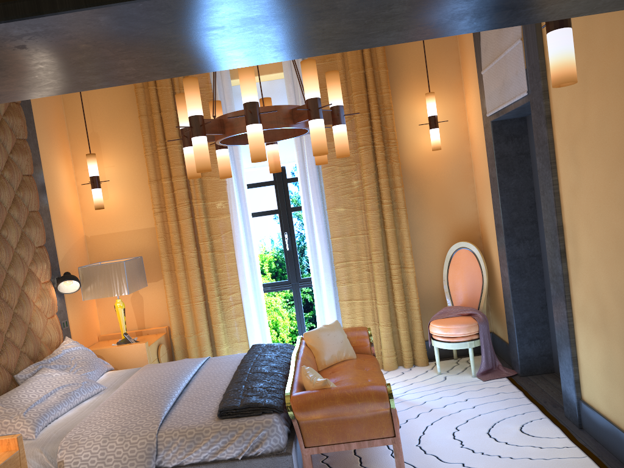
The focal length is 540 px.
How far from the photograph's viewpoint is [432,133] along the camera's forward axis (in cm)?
502

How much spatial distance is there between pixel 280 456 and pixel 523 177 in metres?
2.98

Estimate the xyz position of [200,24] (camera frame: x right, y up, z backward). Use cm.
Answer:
(-26, 51, -124)

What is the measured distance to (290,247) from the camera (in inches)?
220

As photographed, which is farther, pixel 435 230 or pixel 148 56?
pixel 435 230

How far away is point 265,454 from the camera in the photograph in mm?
3000

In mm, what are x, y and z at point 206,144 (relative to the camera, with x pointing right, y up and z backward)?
(-603, 577, -3080)

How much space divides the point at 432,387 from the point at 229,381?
1843mm

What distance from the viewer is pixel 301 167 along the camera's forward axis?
205 inches

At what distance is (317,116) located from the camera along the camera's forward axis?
303 centimetres

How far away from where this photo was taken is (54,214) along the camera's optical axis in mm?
4874

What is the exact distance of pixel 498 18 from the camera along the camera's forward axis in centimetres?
151

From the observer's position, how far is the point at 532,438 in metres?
3.45

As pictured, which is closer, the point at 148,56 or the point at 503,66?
the point at 148,56

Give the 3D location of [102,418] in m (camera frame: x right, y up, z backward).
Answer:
(-1.27, -1.05, -3.27)

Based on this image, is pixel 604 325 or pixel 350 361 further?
pixel 350 361

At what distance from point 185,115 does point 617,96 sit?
240 cm

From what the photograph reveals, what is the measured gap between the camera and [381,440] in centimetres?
312

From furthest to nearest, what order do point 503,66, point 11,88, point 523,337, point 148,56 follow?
1. point 523,337
2. point 503,66
3. point 11,88
4. point 148,56

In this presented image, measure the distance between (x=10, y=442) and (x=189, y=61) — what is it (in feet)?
7.67

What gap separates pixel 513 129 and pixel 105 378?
153 inches

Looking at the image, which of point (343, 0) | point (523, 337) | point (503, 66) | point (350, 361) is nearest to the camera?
point (343, 0)

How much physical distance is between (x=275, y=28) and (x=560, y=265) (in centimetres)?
278
